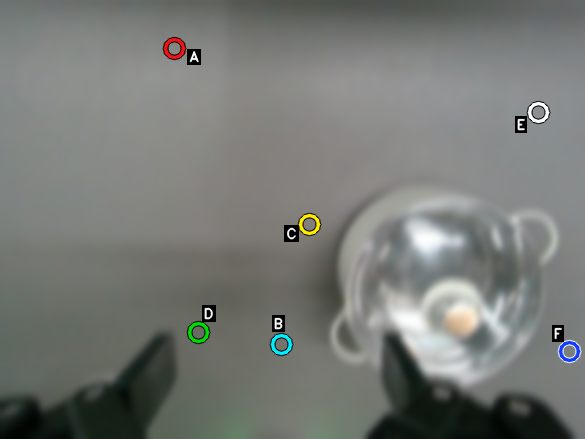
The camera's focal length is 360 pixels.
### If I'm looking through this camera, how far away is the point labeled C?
Somewhere near 56.0 centimetres.

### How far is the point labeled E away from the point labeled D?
63.4 centimetres

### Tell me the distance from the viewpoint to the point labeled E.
Roughly 50.9 centimetres from the viewpoint.

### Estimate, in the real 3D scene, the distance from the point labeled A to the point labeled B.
Estimated: 49.7 centimetres.

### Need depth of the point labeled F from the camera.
It's roughly 58.1 centimetres from the lens.

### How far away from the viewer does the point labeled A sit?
The camera is 51.6 centimetres from the point labeled A.

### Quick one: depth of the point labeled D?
60.8 centimetres or so.

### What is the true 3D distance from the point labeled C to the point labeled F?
approx 48.1 centimetres

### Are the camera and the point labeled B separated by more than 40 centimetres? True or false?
true

